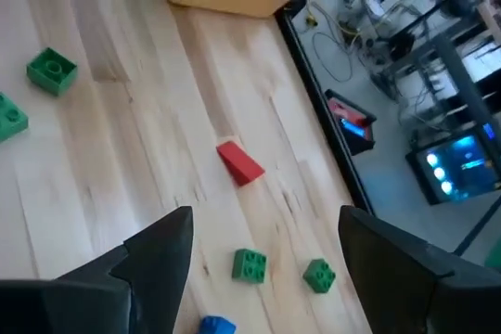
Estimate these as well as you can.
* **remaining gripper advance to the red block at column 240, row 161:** 27 centimeters
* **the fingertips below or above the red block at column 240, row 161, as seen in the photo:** below
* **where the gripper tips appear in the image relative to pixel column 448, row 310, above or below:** above
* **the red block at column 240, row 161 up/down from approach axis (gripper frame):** down 7 centimeters
